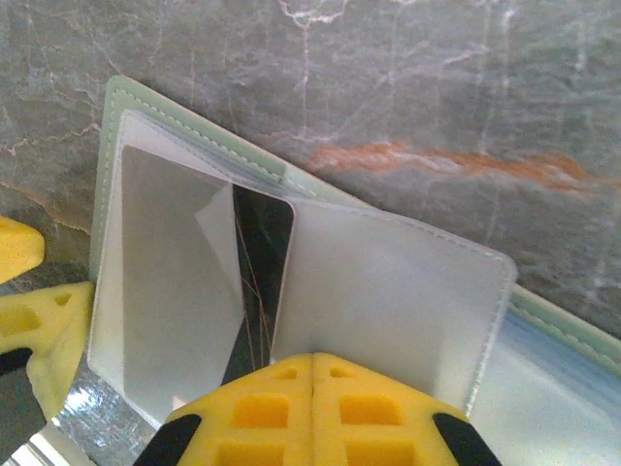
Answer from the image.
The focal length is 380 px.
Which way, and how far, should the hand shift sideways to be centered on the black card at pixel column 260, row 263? Left: 14 mm.
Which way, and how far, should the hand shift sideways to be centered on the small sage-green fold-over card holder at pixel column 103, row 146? Left: 65 mm.
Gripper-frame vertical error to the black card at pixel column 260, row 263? Up: 22 mm.
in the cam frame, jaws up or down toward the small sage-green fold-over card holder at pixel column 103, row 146 Up.
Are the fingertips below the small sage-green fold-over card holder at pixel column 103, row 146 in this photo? Yes.
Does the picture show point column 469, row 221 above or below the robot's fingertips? Above.
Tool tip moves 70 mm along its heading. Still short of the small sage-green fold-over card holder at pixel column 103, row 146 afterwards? No.
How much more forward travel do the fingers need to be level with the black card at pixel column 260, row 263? 15 mm.
